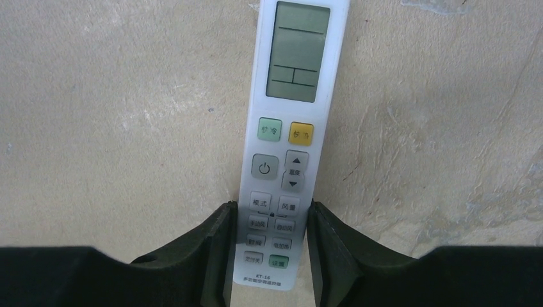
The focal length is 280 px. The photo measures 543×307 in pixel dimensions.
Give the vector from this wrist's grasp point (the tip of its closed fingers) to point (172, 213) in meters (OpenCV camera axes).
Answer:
(-0.059, 0.007, 0.013)

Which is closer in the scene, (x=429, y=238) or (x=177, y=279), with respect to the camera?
(x=177, y=279)

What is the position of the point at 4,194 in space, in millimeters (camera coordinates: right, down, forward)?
(-160, 22, 161)

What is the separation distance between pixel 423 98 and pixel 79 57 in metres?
0.171

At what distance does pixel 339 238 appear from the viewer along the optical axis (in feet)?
0.298

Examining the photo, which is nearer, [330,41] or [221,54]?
[330,41]

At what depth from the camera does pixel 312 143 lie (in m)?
0.125

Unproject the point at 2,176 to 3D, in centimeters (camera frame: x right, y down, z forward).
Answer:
(-15.8, 1.1, 15.8)

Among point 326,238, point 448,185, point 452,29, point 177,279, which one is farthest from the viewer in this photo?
point 448,185

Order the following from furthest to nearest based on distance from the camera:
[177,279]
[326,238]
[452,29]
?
[452,29] → [326,238] → [177,279]

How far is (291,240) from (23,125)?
0.510ft

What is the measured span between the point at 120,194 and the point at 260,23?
12.2 cm

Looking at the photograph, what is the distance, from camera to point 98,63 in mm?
137

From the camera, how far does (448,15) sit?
124 mm

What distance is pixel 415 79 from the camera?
134 mm

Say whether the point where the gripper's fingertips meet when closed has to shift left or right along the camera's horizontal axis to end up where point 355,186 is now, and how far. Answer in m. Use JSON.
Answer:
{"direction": "right", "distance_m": 0.045}

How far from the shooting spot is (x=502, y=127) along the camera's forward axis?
13.9 centimetres

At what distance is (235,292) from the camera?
0.177 m

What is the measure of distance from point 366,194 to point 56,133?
172mm

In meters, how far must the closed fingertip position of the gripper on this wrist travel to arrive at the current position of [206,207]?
0.040

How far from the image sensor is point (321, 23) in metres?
0.111

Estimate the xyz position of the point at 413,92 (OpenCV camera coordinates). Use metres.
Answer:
(0.067, -0.032, 0.135)

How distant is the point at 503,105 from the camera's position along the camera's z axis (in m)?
0.136

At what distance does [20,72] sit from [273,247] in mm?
156

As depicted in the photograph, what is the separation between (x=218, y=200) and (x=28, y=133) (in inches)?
4.28

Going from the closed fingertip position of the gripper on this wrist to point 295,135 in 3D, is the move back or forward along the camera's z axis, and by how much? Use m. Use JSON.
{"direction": "back", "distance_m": 0.024}
